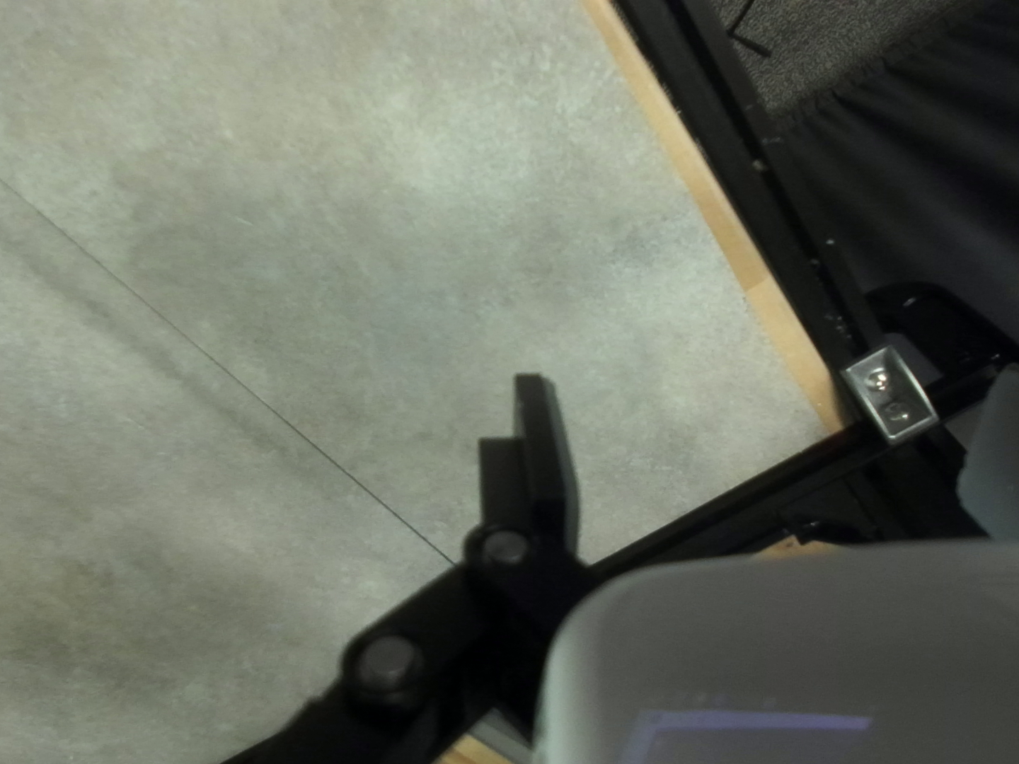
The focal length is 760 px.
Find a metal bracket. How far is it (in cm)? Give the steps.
Position in the image: (879, 375)
Endpoints: (864, 356), (916, 434)
Size in the image = √((916 − 864)² + (434 − 356)²) = 94 px
Actual size ≈ 3.4 cm
Depth = focal length × actual size / size in the image = 760 × 3.4 / 94 = 27.5 cm
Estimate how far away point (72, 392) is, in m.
0.273
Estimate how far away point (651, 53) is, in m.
0.221
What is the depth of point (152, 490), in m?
0.301
